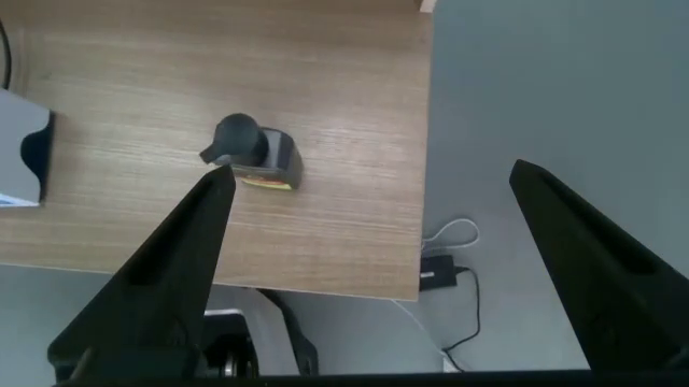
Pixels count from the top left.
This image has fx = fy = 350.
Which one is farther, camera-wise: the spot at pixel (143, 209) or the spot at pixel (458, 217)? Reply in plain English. The spot at pixel (458, 217) is the farther one.
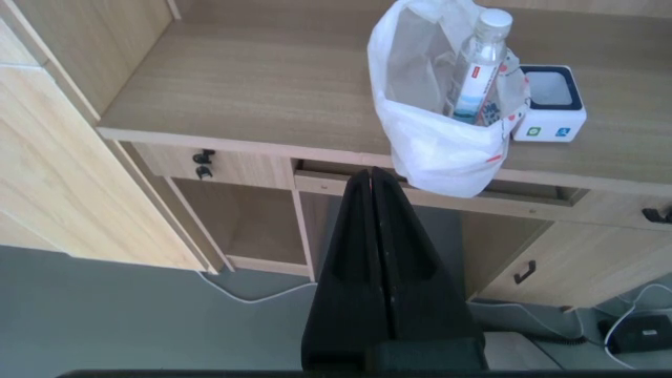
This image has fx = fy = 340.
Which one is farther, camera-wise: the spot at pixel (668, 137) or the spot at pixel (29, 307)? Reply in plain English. The spot at pixel (29, 307) is the farther one.
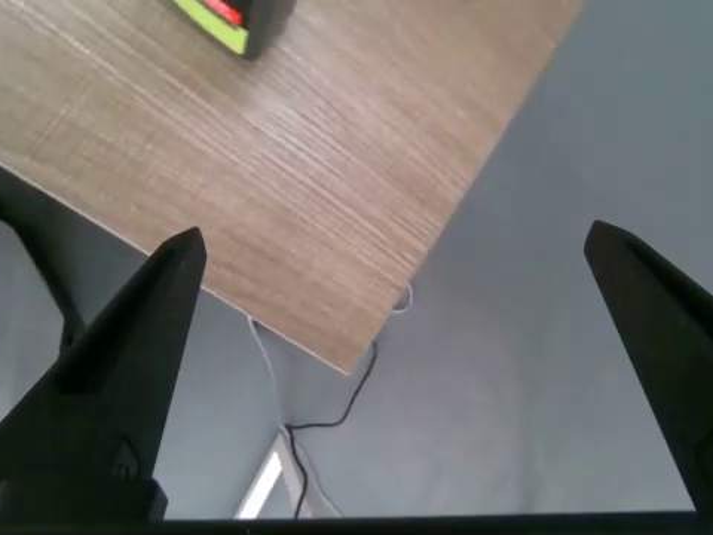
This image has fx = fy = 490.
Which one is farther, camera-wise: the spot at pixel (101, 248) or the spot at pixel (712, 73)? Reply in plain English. The spot at pixel (712, 73) is the farther one.
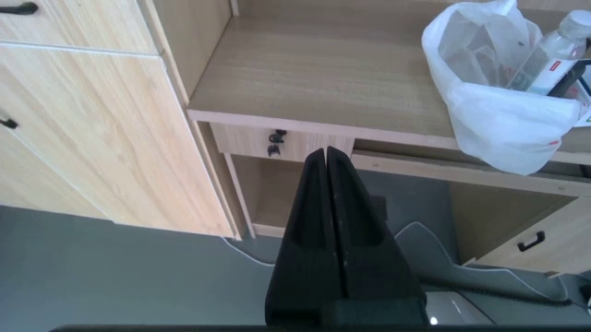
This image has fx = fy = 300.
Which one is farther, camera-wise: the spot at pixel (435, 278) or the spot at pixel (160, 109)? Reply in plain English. The spot at pixel (435, 278) is the farther one.
